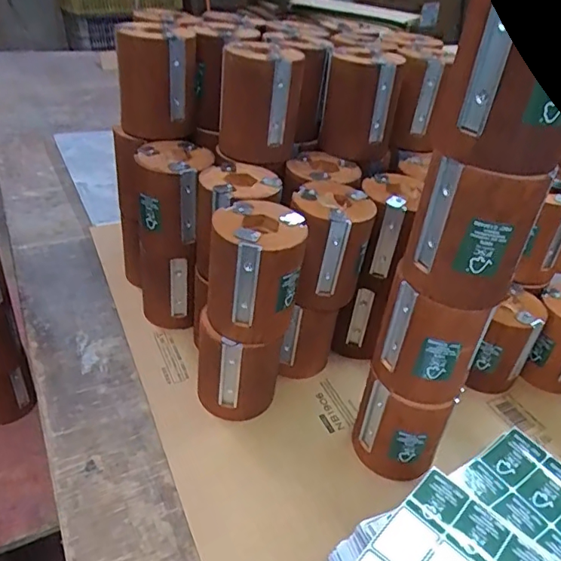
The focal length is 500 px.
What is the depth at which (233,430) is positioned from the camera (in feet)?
1.632

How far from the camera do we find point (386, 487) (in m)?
0.449

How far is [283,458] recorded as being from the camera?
479 millimetres

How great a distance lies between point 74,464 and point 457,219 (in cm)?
38.9

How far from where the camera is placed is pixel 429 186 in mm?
347

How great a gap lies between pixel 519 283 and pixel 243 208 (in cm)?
33.7

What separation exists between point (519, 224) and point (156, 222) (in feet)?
1.150

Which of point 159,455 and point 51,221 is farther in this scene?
point 51,221

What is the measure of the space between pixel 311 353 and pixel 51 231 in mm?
463

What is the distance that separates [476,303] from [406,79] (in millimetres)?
298

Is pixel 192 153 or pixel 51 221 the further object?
pixel 51 221

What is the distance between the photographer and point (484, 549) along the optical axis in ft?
1.173

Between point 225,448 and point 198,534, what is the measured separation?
84 millimetres

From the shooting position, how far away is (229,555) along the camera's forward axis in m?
0.406

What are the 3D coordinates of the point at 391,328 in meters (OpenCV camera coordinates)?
(0.090, 0.039, 0.409)

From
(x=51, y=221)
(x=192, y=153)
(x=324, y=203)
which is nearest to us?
(x=324, y=203)

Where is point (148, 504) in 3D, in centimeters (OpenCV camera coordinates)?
(-11.4, 19.3, 43.4)

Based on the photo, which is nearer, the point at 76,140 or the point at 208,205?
the point at 208,205

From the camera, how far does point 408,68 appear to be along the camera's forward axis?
0.543 meters

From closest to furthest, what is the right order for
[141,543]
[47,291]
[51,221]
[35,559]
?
[141,543] → [47,291] → [51,221] → [35,559]

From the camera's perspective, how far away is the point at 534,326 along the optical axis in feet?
1.702

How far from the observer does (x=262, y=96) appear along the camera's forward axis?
0.506 m

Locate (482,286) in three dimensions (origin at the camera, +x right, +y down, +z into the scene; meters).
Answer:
(0.141, 0.004, 0.351)
